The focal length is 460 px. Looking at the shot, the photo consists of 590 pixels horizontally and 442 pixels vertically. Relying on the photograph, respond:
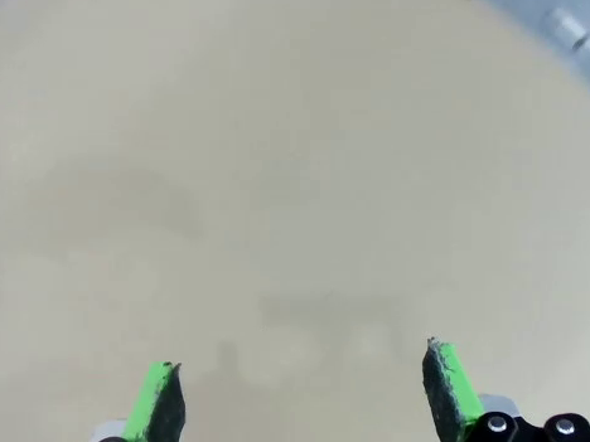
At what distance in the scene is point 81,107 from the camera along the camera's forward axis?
258mm

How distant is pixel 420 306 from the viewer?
262 mm

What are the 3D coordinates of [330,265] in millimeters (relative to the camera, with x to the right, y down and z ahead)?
(21, 25, 260)

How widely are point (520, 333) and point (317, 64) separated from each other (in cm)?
21.9

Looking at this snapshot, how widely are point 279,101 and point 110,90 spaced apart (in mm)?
107

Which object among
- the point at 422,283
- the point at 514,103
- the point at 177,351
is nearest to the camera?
the point at 177,351

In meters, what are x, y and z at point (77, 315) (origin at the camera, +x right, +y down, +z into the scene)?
(-0.127, 0.054, 0.240)

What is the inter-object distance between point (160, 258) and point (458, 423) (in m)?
0.19

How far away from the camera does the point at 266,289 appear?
0.834ft

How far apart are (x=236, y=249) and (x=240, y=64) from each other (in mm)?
116

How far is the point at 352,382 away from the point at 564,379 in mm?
157

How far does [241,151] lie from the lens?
0.869ft

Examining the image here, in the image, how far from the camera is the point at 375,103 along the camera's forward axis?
0.28 metres

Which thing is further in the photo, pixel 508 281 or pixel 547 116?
pixel 547 116

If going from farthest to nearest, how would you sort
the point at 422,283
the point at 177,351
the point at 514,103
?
the point at 514,103, the point at 422,283, the point at 177,351

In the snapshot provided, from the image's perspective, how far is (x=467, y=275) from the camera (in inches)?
10.58

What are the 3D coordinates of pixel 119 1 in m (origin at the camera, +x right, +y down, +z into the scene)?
(-0.121, -0.151, 0.271)

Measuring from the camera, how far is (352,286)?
0.26m

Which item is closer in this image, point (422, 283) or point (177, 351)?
point (177, 351)

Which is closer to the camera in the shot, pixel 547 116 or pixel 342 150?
pixel 342 150

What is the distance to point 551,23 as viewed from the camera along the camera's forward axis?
45.71 inches

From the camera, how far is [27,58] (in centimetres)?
25.8

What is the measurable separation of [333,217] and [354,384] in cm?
9.9
